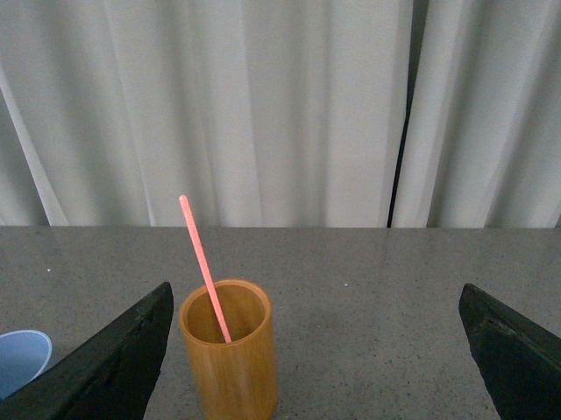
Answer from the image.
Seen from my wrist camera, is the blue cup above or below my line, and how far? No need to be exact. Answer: Down: 7 inches
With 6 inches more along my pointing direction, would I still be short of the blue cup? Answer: No
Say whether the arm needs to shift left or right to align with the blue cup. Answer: Left
